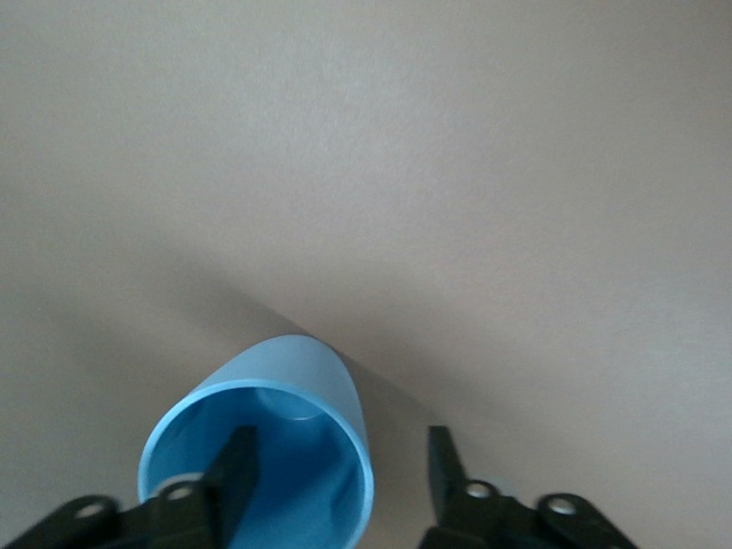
(1) Locate the blue cup with one point. Write "NOT_FOUND" for anything that's not in the picture.
Solution: (287, 424)
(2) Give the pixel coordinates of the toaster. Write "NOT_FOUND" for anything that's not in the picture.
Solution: NOT_FOUND
